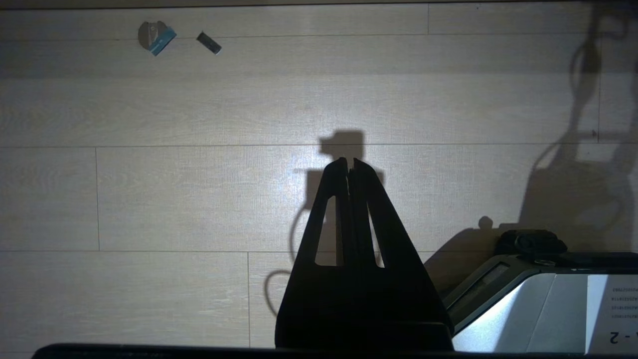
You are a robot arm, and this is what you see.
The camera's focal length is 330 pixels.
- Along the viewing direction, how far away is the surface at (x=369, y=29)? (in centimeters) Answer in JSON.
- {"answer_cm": 58.4}
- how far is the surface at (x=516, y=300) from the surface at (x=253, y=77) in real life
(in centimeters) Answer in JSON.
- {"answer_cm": 52.5}
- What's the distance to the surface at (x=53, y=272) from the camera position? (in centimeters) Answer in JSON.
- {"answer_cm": 62.2}
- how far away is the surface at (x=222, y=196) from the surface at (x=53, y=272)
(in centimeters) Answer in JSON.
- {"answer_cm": 36.7}
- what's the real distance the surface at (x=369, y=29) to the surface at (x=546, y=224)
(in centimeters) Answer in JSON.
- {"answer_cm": 48.1}
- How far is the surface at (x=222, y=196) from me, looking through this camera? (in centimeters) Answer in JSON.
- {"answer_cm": 60.4}
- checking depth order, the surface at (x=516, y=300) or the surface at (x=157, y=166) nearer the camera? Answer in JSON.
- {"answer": "surface at (x=516, y=300)"}
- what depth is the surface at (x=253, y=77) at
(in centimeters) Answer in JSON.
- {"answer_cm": 59.4}
